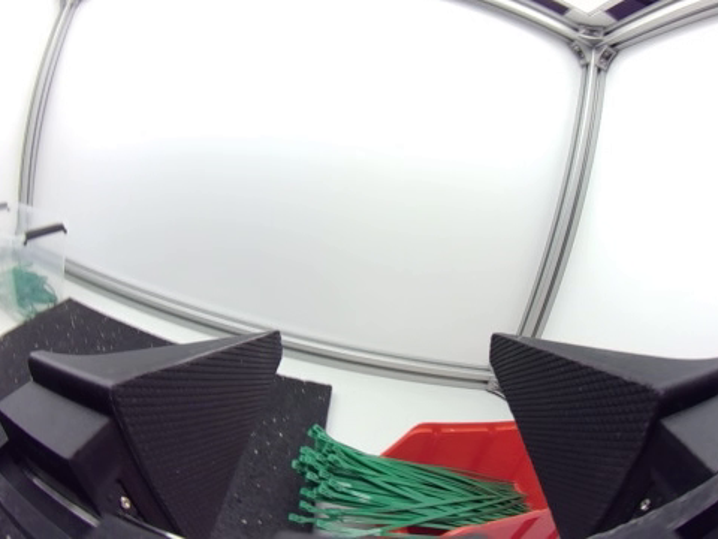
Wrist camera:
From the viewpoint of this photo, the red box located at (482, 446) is 0.35 m away.
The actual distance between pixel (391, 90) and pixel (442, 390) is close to 0.57 m.
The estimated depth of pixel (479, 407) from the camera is 0.58 m.
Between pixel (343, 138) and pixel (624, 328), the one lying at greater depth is pixel (343, 138).
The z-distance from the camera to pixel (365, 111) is 0.56 m.
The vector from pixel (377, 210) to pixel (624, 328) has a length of 0.46 m.
